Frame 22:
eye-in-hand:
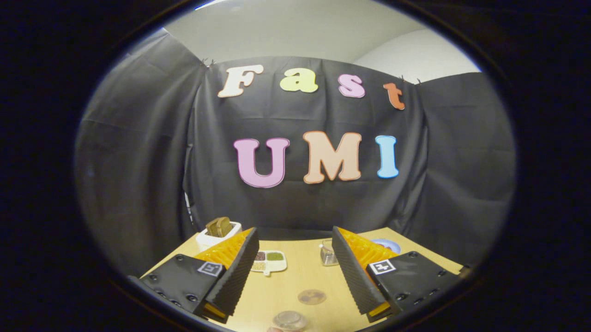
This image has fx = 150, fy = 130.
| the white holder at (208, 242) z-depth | 33.9cm |
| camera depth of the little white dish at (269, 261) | 44.3cm |
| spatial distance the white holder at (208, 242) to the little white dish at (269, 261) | 23.1cm |
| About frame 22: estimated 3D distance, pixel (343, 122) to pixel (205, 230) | 88.3cm |
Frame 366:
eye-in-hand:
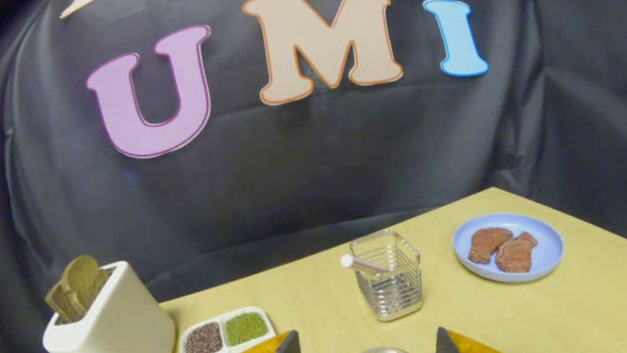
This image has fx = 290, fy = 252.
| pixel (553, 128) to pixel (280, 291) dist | 101.3cm |
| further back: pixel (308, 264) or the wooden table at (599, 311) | pixel (308, 264) |
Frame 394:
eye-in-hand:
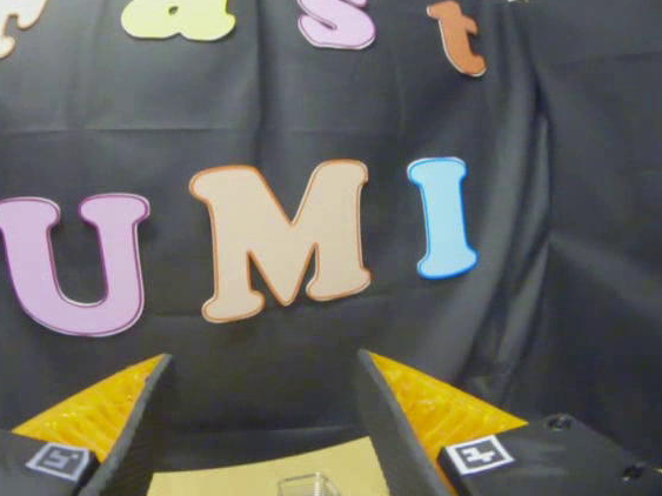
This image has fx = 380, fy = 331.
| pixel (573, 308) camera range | 91.1cm |
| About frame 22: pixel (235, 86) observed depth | 69.6cm |
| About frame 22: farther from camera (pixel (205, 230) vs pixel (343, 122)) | pixel (343, 122) |
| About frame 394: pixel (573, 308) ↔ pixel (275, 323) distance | 81.3cm |
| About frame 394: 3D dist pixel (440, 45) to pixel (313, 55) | 41.4cm |
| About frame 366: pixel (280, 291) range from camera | 39.7cm |
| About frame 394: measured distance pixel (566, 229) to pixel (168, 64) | 108.6cm |
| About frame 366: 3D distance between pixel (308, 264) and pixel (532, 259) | 36.7cm |
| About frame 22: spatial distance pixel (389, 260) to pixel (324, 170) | 71.3cm |
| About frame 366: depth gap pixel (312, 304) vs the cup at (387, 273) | 8.5cm |
